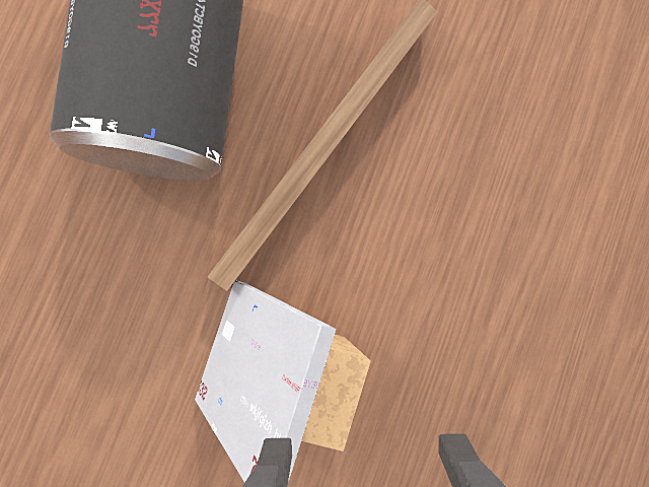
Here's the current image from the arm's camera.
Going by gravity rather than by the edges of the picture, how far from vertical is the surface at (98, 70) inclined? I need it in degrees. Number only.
72
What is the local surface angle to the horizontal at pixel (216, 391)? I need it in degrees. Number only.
68
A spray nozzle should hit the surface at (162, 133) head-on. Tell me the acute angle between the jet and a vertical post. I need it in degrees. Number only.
26
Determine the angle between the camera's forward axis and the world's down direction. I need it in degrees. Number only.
10
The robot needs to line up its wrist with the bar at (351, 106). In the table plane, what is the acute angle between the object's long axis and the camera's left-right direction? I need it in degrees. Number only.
53
